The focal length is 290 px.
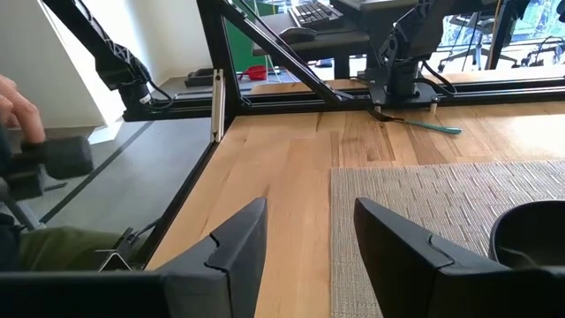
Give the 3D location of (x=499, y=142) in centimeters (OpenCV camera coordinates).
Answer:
(33.6, -2.7, 45.1)

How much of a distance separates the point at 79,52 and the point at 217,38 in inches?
110.23

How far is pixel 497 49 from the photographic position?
2.244m

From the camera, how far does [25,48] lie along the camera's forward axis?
248.3cm

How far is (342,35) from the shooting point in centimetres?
86.8

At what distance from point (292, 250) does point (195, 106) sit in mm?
480

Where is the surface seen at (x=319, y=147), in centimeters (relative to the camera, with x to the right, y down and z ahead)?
(5.4, -2.2, 50.3)

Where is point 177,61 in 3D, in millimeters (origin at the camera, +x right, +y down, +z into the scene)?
(-1388, -1234, 3569)

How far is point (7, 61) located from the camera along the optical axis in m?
2.555

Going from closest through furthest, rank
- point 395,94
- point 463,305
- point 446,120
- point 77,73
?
point 463,305, point 446,120, point 395,94, point 77,73

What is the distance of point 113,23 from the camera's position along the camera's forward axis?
2922 millimetres

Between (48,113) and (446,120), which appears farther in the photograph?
(48,113)

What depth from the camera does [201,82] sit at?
11.069 ft

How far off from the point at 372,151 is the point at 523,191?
0.203 metres

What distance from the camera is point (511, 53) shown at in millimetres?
2686

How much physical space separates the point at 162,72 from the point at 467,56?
347.2cm

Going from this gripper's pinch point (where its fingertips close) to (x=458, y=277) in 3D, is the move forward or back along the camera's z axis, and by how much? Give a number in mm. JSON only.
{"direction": "back", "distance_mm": 58}

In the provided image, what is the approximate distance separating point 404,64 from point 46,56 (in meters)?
3.173

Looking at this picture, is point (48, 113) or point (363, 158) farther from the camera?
point (48, 113)

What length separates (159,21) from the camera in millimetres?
3329

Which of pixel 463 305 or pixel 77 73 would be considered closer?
pixel 463 305

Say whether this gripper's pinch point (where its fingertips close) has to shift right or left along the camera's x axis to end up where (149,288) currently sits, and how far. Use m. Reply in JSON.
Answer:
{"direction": "left", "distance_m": 0.027}

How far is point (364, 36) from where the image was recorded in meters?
0.853

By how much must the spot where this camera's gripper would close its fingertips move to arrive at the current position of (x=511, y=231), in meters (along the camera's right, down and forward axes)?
(0.186, 0.045, 0.139)

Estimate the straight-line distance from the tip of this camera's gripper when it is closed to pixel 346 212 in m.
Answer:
0.272

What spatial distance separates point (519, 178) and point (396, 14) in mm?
588

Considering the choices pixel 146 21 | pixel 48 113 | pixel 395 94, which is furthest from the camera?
pixel 146 21
